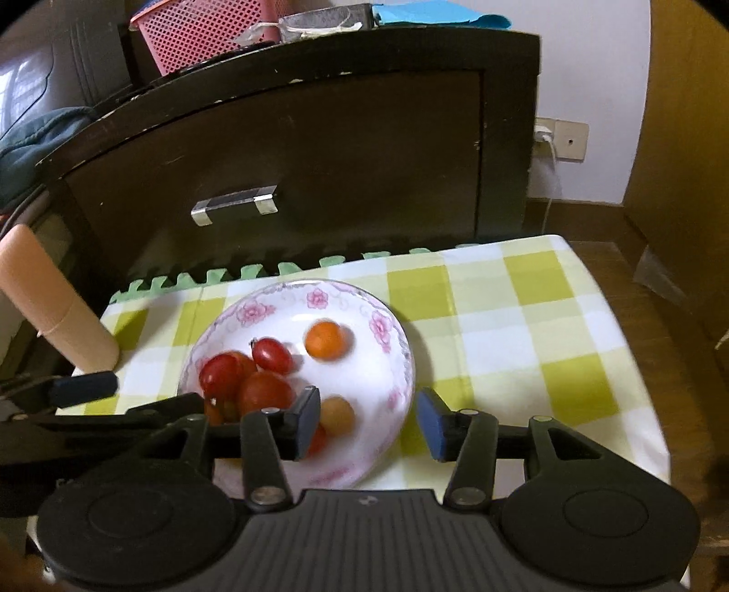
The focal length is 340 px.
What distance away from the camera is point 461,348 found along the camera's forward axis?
0.263 meters

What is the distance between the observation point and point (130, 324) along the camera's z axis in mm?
336

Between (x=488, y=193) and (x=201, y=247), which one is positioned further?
(x=201, y=247)

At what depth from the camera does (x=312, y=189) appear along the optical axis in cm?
29.2

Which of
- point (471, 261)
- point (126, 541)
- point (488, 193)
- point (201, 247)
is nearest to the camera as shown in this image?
point (126, 541)

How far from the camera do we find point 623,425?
0.191 metres

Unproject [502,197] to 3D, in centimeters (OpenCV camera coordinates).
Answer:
(12.4, -11.0, 28.4)

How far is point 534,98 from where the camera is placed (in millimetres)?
207

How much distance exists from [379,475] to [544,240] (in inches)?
10.50

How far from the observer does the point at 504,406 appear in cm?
22.7

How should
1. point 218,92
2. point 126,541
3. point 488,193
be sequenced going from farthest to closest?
point 488,193 → point 218,92 → point 126,541

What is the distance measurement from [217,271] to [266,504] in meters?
0.359

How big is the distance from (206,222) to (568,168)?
2.419 ft

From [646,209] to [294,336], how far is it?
802mm

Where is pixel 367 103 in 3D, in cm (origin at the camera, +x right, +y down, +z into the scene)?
(0.0, -16.7, 22.8)

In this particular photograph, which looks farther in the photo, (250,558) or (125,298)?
(125,298)

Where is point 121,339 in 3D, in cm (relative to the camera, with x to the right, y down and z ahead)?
(-29.1, 2.7, 32.5)

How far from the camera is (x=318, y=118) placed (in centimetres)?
23.9

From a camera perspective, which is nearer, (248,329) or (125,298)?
(248,329)

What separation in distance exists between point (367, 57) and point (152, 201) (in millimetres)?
259

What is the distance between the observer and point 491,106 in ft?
0.719

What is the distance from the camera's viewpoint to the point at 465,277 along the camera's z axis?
0.302 m

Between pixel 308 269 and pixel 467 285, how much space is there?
0.516 feet
